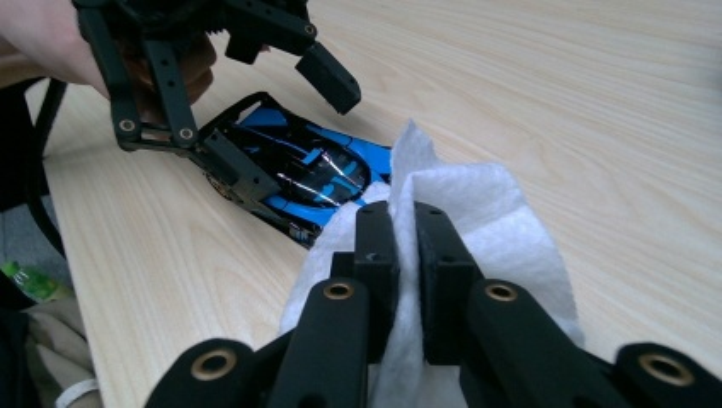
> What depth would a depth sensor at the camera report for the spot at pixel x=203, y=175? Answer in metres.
0.251 metres
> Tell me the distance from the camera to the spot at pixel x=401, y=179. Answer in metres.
0.119 metres
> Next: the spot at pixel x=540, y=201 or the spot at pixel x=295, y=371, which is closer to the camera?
the spot at pixel x=295, y=371
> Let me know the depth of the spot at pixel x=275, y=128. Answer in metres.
0.216 metres
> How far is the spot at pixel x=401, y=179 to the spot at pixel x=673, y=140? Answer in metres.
0.179 metres
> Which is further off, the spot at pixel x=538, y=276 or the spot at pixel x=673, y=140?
the spot at pixel x=673, y=140
